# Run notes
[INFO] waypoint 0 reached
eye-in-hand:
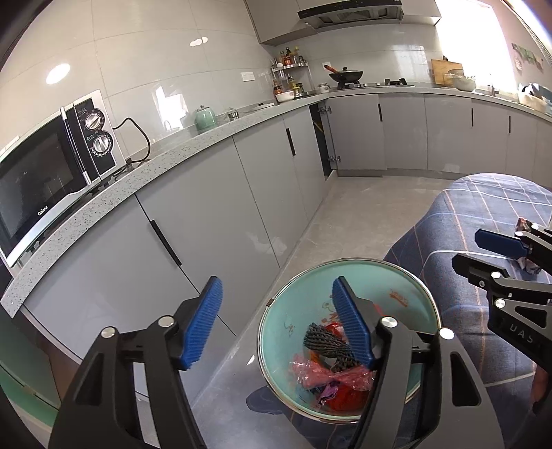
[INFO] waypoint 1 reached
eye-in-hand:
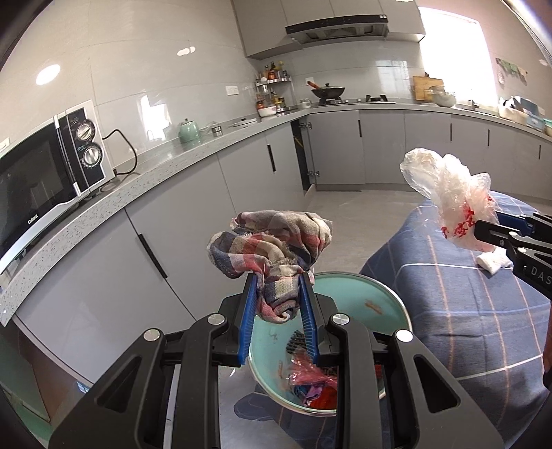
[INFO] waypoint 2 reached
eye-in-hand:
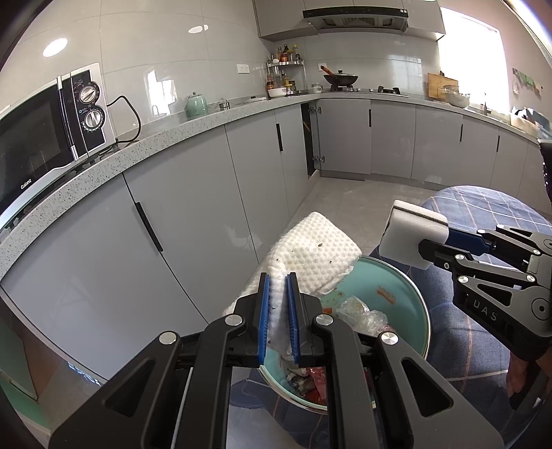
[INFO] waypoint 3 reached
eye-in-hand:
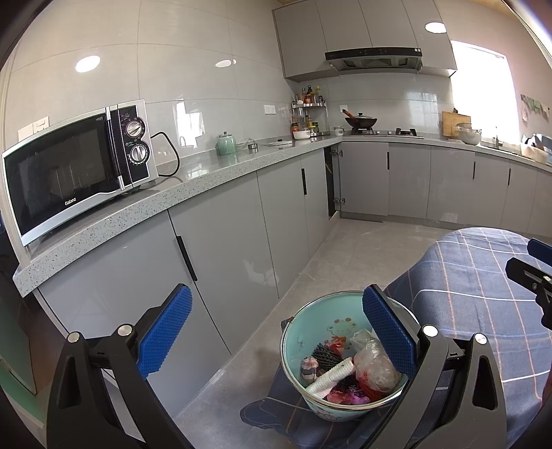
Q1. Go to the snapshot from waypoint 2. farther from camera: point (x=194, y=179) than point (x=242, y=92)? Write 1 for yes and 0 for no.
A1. 0

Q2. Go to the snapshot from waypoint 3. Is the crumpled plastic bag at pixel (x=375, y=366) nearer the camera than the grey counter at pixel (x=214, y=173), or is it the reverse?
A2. crumpled plastic bag

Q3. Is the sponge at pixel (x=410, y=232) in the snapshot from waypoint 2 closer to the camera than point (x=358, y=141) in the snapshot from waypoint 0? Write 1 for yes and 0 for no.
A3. 1

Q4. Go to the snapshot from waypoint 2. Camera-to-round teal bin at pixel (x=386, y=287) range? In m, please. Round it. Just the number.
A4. 0.3

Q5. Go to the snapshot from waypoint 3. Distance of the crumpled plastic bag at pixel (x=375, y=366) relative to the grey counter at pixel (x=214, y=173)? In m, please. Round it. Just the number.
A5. 0.6

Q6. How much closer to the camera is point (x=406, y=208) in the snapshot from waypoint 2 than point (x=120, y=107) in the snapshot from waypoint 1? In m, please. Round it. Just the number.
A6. 0.6

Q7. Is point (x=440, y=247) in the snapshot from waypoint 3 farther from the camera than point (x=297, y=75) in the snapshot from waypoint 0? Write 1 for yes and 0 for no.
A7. 0

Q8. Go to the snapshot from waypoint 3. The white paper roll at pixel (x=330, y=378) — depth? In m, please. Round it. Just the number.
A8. 0.3

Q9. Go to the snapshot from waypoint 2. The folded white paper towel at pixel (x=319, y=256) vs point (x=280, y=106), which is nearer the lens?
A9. folded white paper towel at pixel (x=319, y=256)

